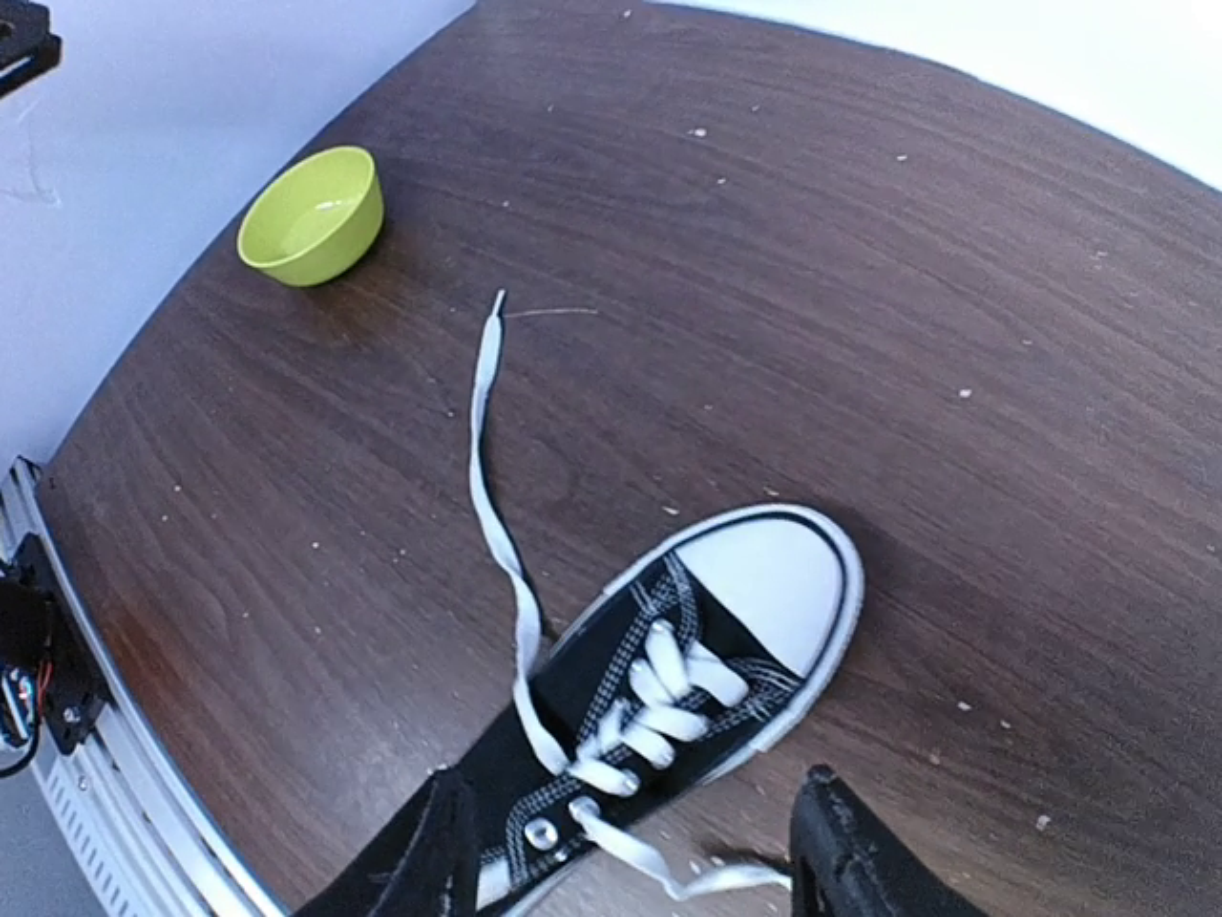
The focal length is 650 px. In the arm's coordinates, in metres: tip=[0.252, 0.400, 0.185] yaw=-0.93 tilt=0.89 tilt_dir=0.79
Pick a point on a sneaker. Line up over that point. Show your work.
Sneaker: pixel (707, 650)
Where the gripper would land: (705, 773)
Gap right in the picture: about 0.003 m
Gap up in the picture: about 0.045 m
Picture right, in the arm's axes = (cos(yaw), sin(yaw)) = (cos(-0.93), sin(-0.93)) = (0.598, -0.802)
Picture up, in the arm's axes = (-sin(yaw), cos(yaw)) = (0.802, 0.598)
Move = gap right * picture right + gap up * picture up = 0.003 * (0.598, -0.802) + 0.045 * (0.802, 0.598) = (0.038, 0.025) m
Target = tip + move = (0.252, 0.400) + (0.038, 0.025) = (0.290, 0.425) m
Length of the move = sqrt(0.038^2 + 0.025^2) = 0.045 m
Already lined up (within 0.02 m)? 0.045 >= 0.02, so no
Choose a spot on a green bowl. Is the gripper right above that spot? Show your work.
Green bowl: pixel (329, 239)
Where the gripper would land: (705, 773)
Gap right in the picture: about -0.211 m
Gap up in the picture: about 0.294 m
Picture right, in the arm's axes = (cos(yaw), sin(yaw)) = (cos(-0.93), sin(-0.93)) = (0.598, -0.802)
Picture up, in the arm's axes = (-sin(yaw), cos(yaw)) = (0.802, 0.598)
Move = gap right * picture right + gap up * picture up = -0.211 * (0.598, -0.802) + 0.294 * (0.802, 0.598) = (0.110, 0.345) m
Target = tip + move = (0.252, 0.400) + (0.110, 0.345) = (0.362, 0.745) m
Length of the move = sqrt(0.110^2 + 0.345^2) = 0.362 m
Lined up (within 0.02 m)? 0.362 >= 0.02, so no
